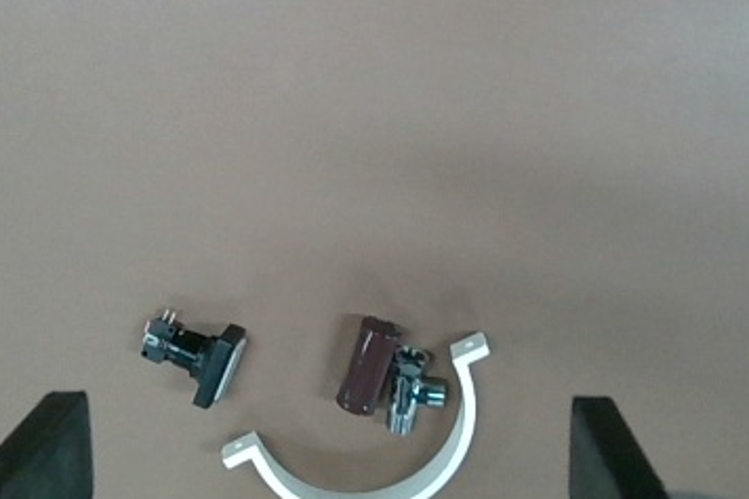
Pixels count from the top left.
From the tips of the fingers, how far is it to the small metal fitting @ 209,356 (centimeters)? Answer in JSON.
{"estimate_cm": 40.1}

